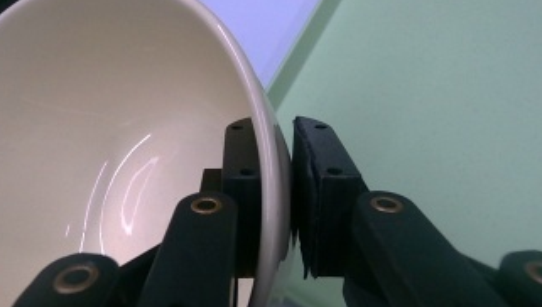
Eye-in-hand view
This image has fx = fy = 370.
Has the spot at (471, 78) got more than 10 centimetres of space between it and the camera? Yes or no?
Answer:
yes
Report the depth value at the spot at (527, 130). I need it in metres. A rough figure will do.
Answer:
0.18 metres
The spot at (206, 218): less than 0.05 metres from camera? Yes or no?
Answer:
no
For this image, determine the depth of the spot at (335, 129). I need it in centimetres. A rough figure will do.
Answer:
21 centimetres
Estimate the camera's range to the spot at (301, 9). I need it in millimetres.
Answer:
256 millimetres
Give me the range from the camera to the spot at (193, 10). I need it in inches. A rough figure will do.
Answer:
4 inches
